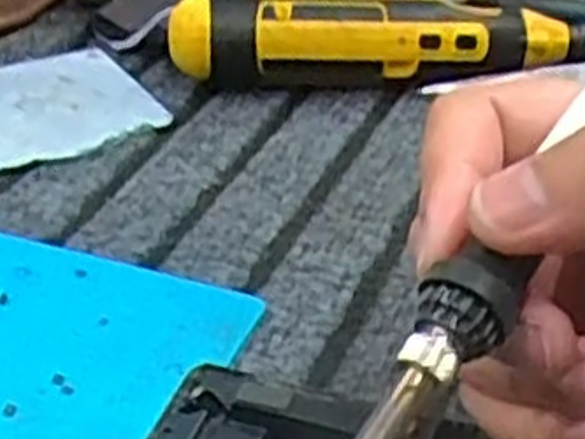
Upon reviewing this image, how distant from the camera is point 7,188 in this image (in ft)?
1.372

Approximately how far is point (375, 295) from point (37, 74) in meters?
0.198

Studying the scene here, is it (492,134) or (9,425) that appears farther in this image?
(9,425)

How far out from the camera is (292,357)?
34.1cm

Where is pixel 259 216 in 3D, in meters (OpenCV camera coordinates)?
(-0.011, -0.001, 0.403)

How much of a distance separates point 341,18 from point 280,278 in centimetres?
13.9

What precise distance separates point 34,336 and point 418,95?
7.83 inches

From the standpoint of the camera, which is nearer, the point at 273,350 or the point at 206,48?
the point at 273,350

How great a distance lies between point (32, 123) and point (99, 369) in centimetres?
15.3

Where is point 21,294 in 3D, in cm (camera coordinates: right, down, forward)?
(-8.2, 2.3, 36.2)

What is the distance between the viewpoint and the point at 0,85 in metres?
0.481

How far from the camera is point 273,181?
1.392ft

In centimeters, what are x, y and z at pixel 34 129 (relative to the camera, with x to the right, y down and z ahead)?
(-9.8, -3.5, 45.2)

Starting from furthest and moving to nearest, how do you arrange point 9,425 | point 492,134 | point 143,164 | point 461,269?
point 143,164 → point 9,425 → point 492,134 → point 461,269

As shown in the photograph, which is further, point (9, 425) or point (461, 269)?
point (9, 425)

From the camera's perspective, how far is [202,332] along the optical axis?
1.134 ft

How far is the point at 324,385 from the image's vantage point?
330 mm

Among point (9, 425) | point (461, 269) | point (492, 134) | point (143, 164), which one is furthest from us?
point (143, 164)

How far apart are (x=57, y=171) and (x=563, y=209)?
0.235 meters

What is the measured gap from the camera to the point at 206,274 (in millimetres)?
375

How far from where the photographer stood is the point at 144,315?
354 mm

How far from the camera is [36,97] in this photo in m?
0.472

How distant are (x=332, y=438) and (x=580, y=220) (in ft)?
0.312
